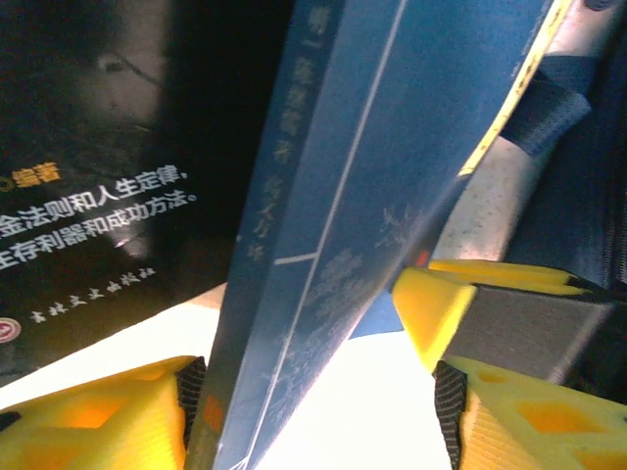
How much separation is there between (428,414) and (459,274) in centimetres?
17.6

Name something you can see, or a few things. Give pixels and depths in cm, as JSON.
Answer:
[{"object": "dark cover", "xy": [88, 147], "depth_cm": 7.2}]

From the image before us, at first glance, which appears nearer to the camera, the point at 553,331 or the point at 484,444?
the point at 484,444

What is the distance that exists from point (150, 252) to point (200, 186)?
19 mm

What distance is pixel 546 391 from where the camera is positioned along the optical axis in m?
0.070

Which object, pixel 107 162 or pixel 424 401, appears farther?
pixel 424 401

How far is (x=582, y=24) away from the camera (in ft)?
0.554

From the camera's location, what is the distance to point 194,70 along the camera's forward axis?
7.6 centimetres

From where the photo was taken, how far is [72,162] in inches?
2.81

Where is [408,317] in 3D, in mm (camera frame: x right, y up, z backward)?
(35, -31, -143)

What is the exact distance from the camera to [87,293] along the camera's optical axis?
3.38 inches

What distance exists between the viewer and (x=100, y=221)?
7.9 cm

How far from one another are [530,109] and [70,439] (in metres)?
0.166

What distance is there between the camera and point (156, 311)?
99 millimetres

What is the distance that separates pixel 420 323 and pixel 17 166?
0.122 metres

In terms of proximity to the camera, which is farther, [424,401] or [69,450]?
[424,401]

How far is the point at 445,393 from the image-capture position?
86 millimetres

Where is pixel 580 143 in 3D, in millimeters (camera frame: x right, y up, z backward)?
(129, 44, -182)
